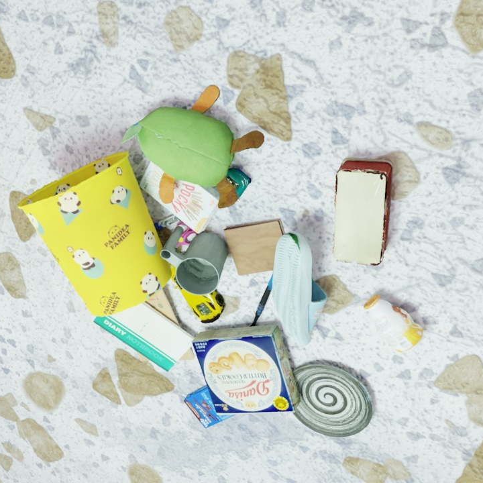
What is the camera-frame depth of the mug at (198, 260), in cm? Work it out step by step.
Opposite edges: (209, 231), (190, 293)
Real size across the view ~ 12.4 cm
Size in pixels = sqrt((209 - 190)**2 + (293 - 231)**2) = 65 px
Focal length ~ 620 px
Depth = focal length * real size / size in pixels = 620 * 12.4 / 65 = 118.3 cm
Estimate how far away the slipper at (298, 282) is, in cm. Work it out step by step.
Opposite edges: (277, 242), (310, 339)
Real size across the view ~ 18.8 cm
Size in pixels = sqrt((310 - 277)**2 + (339 - 242)**2) = 102 px
Depth = focal length * real size / size in pixels = 620 * 18.8 / 102 = 114.3 cm
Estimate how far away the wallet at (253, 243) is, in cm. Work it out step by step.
Opposite edges: (226, 241), (283, 232)
Real size across the view ~ 11.1 cm
Size in pixels = sqrt((283 - 226)**2 + (241 - 232)**2) = 58 px
Depth = focal length * real size / size in pixels = 620 * 11.1 / 58 = 118.7 cm
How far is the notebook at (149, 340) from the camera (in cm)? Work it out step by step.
Opposite edges: (96, 317), (171, 368)
Real size across the view ~ 20.1 cm
Size in pixels = sqrt((171 - 96)**2 + (368 - 317)**2) = 91 px
Depth = focal length * real size / size in pixels = 620 * 20.1 / 91 = 136.9 cm
